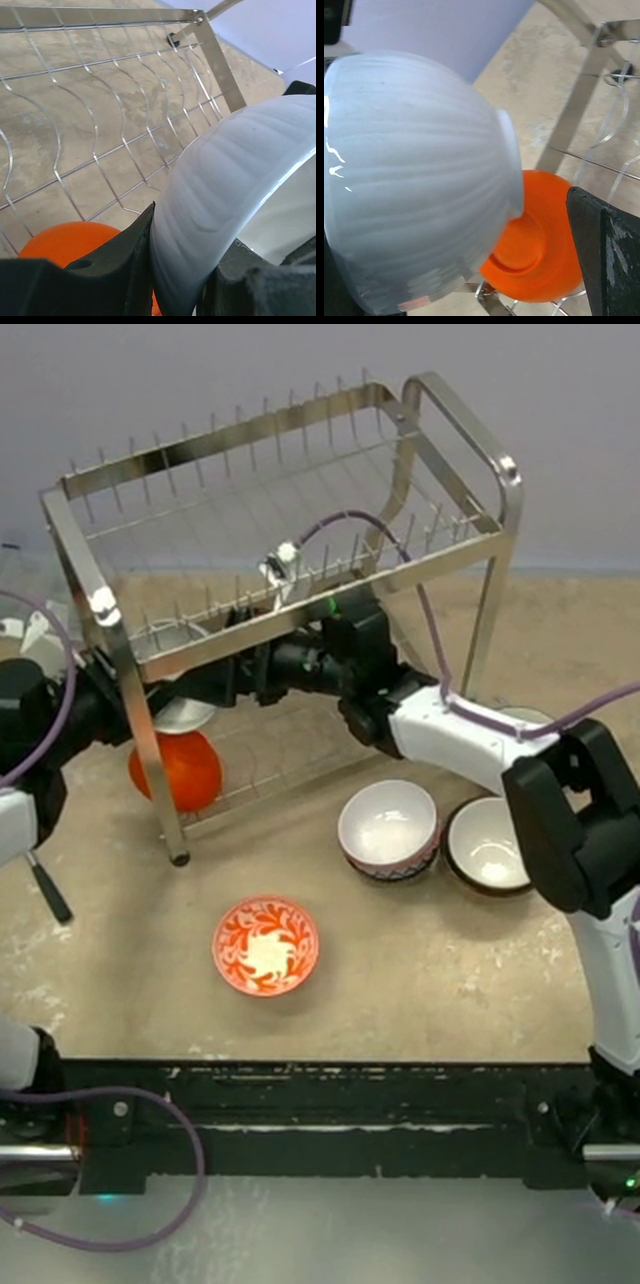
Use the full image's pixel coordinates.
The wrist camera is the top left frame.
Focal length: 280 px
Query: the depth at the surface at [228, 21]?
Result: 0.594 m
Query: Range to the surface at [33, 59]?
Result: 0.295 m
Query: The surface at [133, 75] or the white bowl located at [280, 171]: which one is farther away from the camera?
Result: the surface at [133, 75]
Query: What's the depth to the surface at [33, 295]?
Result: 0.040 m
